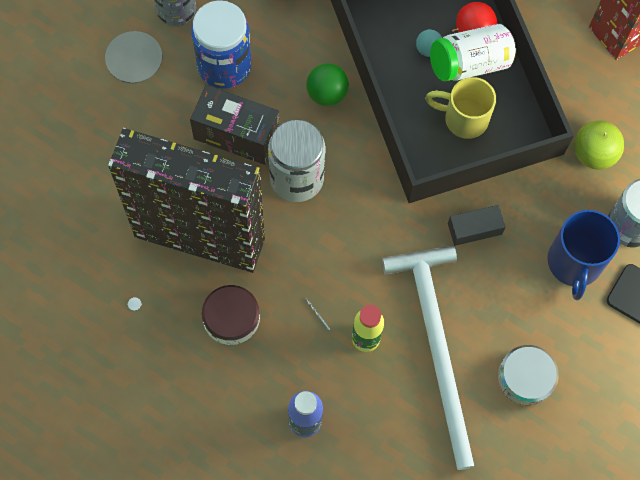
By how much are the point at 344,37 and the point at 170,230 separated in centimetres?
45.5

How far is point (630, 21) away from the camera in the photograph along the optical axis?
1961mm

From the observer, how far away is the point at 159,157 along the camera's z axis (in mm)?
1689

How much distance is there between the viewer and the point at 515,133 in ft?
6.639

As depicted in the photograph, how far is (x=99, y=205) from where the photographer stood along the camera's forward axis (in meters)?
1.977

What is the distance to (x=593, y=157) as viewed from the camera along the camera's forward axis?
1957 millimetres

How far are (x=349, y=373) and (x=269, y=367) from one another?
0.119 meters

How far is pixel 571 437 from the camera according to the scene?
1.873m

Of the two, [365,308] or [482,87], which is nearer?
[365,308]

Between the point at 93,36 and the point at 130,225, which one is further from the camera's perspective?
the point at 93,36

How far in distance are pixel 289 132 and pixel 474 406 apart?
48.4 cm

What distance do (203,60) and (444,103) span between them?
0.387m

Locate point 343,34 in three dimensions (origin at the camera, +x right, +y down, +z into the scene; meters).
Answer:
(0.038, -0.333, 2.078)

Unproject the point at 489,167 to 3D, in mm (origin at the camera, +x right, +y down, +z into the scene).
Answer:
(258, -110, 1953)

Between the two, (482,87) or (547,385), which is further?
(482,87)

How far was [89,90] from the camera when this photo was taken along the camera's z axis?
2.039m

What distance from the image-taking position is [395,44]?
2071 millimetres
